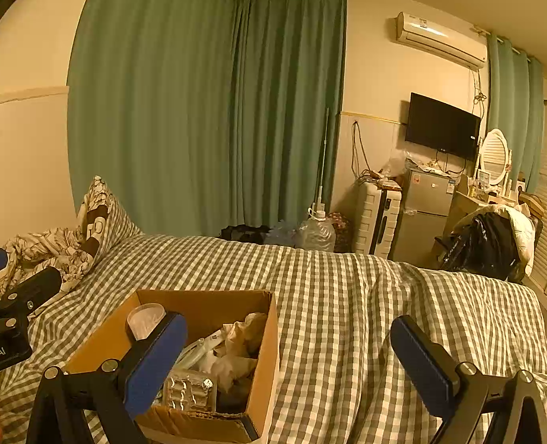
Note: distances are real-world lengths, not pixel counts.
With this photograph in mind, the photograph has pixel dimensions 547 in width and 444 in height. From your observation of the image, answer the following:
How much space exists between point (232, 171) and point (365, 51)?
5.377 feet

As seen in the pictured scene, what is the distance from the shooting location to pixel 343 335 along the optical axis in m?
0.35

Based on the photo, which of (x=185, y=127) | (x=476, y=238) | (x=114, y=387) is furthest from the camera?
(x=185, y=127)

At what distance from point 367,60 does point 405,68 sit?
0.34 metres

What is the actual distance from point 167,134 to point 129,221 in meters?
0.69

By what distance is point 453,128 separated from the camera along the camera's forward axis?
1.59m

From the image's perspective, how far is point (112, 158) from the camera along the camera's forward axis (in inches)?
33.39

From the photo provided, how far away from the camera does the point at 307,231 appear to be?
155.0 centimetres

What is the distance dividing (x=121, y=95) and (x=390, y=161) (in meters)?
1.96

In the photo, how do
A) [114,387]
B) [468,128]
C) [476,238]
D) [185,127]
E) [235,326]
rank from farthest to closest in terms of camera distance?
[468,128] > [185,127] > [476,238] > [235,326] > [114,387]

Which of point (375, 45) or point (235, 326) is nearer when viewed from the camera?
point (235, 326)

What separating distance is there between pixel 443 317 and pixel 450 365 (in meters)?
0.32

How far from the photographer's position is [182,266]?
0.52m

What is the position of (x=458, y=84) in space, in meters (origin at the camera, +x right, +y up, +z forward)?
(1.620, 1.313, 1.475)

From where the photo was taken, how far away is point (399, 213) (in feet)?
5.45

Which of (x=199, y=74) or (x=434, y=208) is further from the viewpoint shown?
(x=434, y=208)

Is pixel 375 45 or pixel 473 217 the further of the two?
pixel 375 45

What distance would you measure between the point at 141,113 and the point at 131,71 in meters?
0.22

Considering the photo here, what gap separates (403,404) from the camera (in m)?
0.21

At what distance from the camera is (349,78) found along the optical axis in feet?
5.80

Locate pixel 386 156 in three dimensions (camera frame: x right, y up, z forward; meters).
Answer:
(0.955, 0.576, 1.885)

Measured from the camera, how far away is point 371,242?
1.73 meters

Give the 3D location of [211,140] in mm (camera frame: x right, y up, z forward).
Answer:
(-473, 622, 1742)
